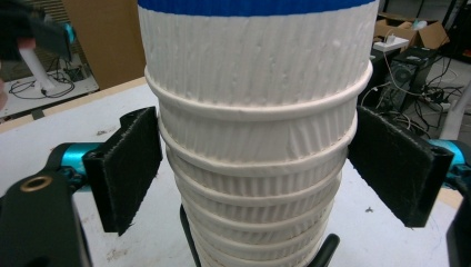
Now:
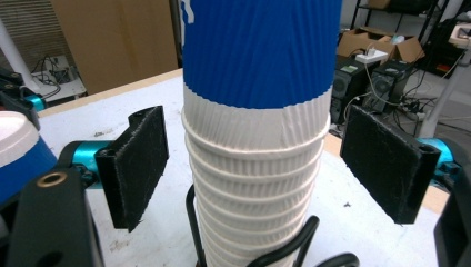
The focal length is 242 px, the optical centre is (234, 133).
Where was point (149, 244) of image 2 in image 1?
[148, 252]
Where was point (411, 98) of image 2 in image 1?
[435, 87]
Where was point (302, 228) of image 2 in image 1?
[318, 253]
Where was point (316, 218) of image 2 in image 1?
[335, 237]
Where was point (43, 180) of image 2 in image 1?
on the gripper
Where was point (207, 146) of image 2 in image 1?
[185, 156]
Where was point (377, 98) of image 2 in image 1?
[396, 88]
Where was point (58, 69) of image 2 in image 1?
[71, 67]
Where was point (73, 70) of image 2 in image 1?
[86, 68]
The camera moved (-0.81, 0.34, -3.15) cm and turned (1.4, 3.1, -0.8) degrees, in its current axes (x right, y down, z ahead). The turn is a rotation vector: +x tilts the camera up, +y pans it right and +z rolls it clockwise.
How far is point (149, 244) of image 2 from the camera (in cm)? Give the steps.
In image 1: (148, 252)
Lens distortion: small
Corrected for the turn = (148, 252) rotated by (-1.4, -3.1, 0.8) degrees = (130, 261)
Parallax in x = 130 − 149 = -19 px
Pixels from centre = 130 − 234 = -104 px
Depth = (focal length × move right − pixels from centre × move ahead) / parallax = (242 × (-0.81) − (-104) × (-3.15)) / (-19) = (-196.02 − 327.6) / (-19) = -523.62 / (-19) = 27.6 cm
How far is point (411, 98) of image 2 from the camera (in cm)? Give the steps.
In image 1: (435, 87)
Lens distortion: small
Corrected for the turn = (435, 87) rotated by (-1.4, -3.1, 0.8) degrees = (414, 97)
Parallax in x = 414 − 411 = 3 px, too small to triangulate
Depth ≈ 175.5 cm
